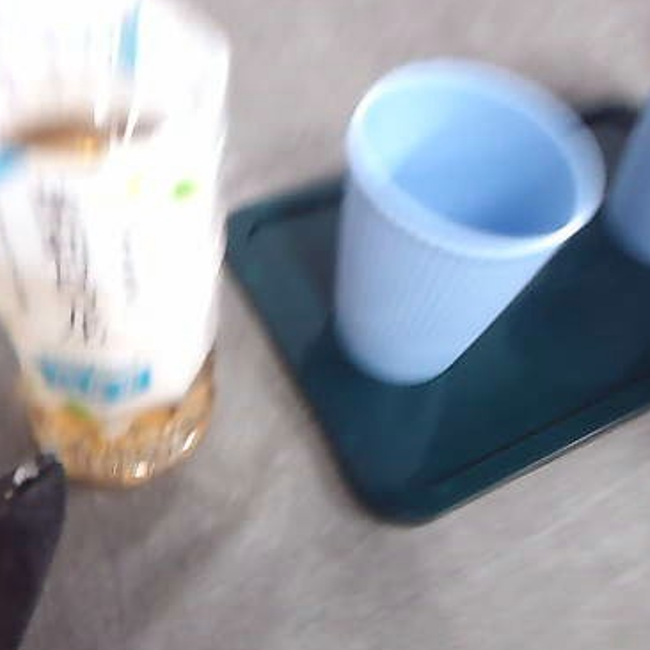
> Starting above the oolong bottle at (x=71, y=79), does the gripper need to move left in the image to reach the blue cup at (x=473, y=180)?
no
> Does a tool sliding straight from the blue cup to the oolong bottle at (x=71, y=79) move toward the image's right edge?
no
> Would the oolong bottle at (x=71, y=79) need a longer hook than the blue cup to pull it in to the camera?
no
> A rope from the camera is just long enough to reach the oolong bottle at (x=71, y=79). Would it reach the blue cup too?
no
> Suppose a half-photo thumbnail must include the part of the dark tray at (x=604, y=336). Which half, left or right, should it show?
right
